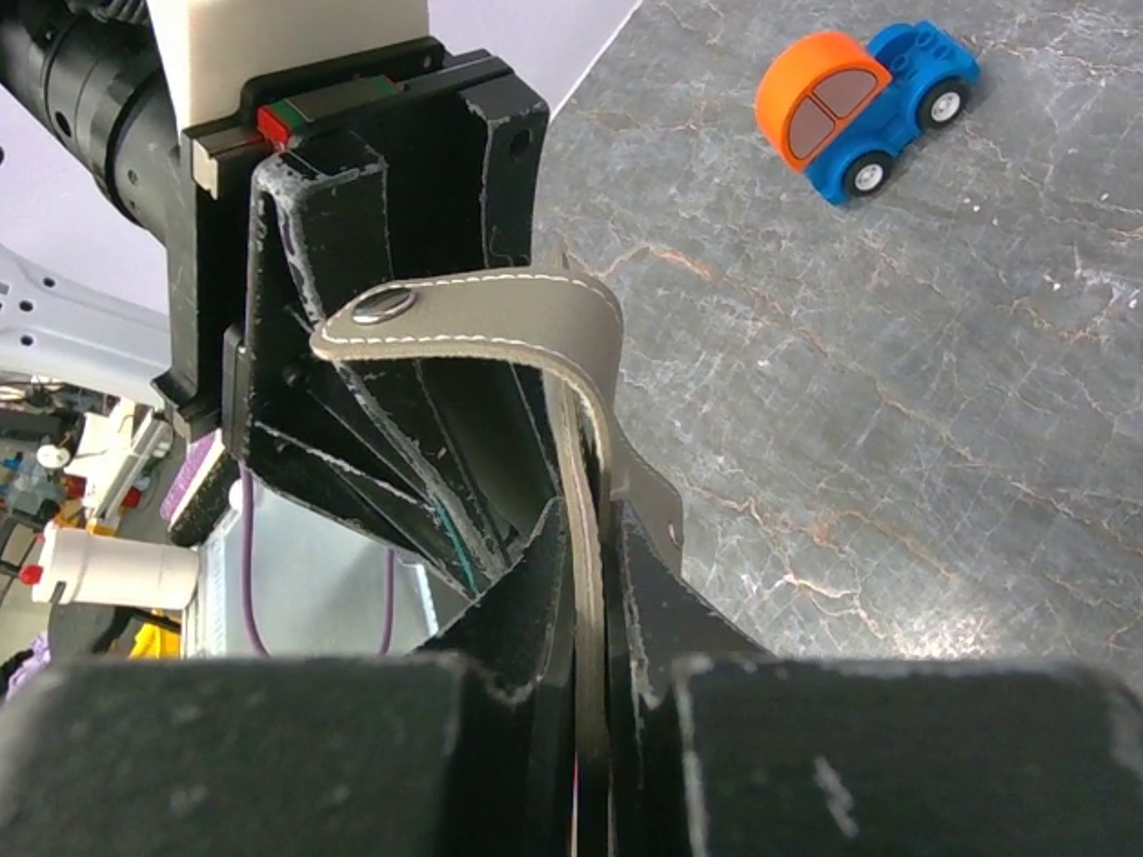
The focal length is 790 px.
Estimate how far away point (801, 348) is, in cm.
42.8
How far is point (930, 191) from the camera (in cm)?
39.9
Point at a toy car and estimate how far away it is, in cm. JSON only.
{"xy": [849, 100], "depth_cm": 38.9}
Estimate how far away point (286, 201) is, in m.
0.131
